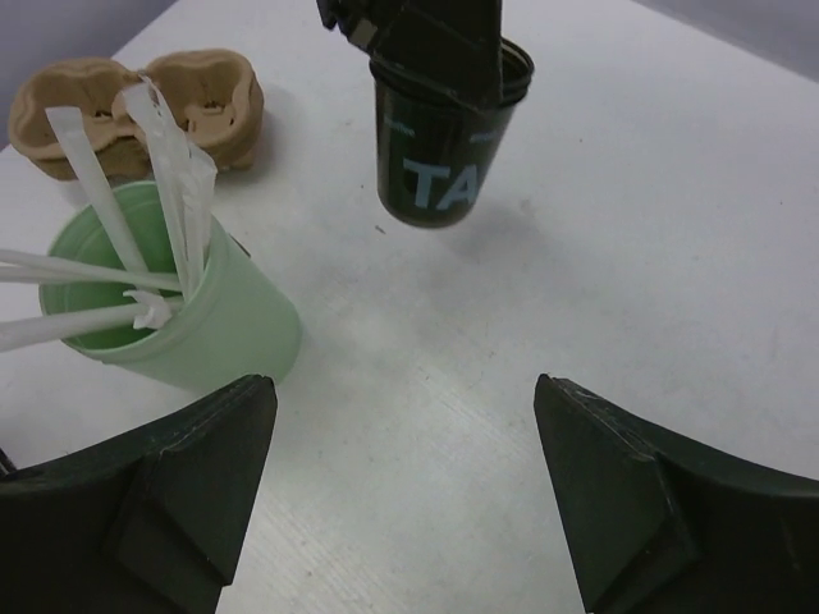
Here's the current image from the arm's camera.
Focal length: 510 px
**Which appears later when sweeping across the photo from right to left, the black cup at pixel (439, 143) or the pale green paper cup at pixel (237, 329)?**
The pale green paper cup

**If a plate must go to the right of both the pale green paper cup at pixel (237, 329) and the black cup at pixel (439, 143) in the image, which one must it go beside, the black cup at pixel (439, 143) or the pale green paper cup at pixel (237, 329)?**
The black cup

